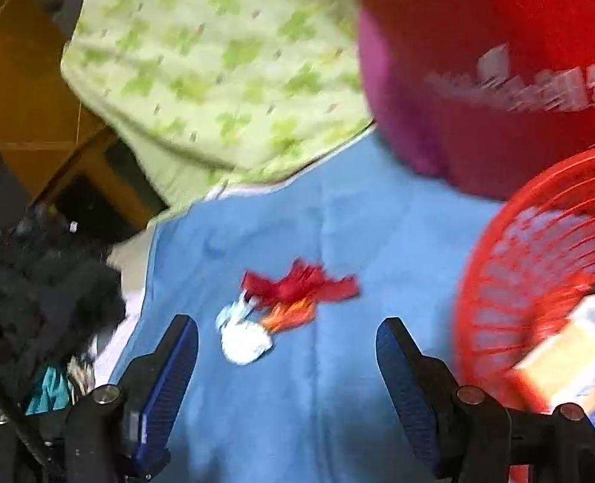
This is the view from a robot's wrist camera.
Operator: Is the white tissue at (244, 341) nearer to the camera than the point at (175, 100), or the other way round?
Robot: the white tissue at (244, 341)
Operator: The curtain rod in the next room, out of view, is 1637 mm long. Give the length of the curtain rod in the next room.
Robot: 1637 mm
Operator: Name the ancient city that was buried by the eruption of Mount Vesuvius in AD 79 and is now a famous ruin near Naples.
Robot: Pompeii
Operator: need distance the point at (175, 100) to the white tissue at (244, 341)
In millimetres, please.
Robot: 892 millimeters
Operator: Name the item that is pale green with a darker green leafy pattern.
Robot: A patterned cloth
Operator: What's the depth to the point at (411, 185)? In millimetres, please.
Robot: 550 millimeters
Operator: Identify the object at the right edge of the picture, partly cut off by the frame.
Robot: It is a red plastic basket with slatted sides.
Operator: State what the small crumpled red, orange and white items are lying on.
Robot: They are lying on a blue cloth.
